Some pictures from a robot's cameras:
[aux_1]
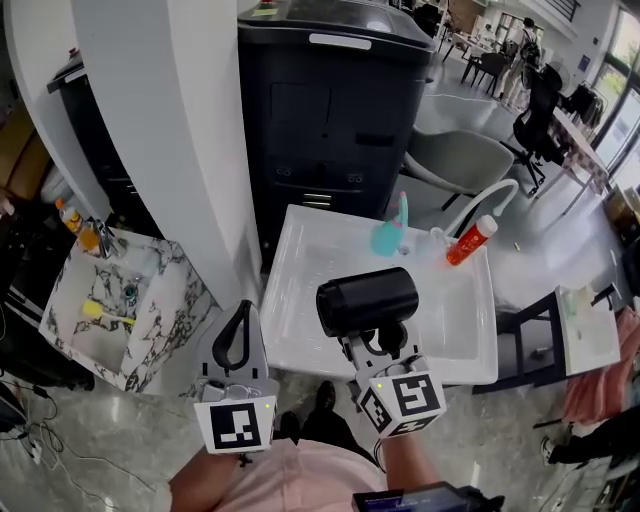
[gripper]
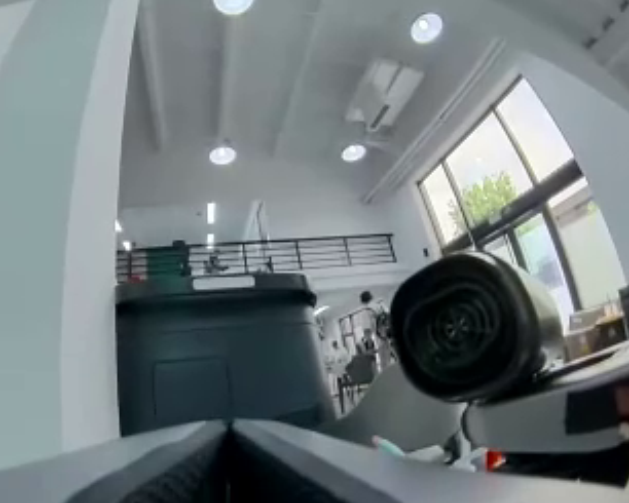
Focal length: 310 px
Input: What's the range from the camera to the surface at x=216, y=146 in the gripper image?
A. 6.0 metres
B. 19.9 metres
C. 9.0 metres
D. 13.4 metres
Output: A
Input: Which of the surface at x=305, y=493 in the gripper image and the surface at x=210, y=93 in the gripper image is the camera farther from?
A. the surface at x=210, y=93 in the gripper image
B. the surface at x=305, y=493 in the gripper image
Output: A
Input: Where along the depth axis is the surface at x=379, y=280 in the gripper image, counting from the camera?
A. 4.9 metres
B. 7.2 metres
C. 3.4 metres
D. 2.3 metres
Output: B
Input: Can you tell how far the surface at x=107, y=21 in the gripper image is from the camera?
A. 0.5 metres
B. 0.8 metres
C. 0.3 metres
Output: A
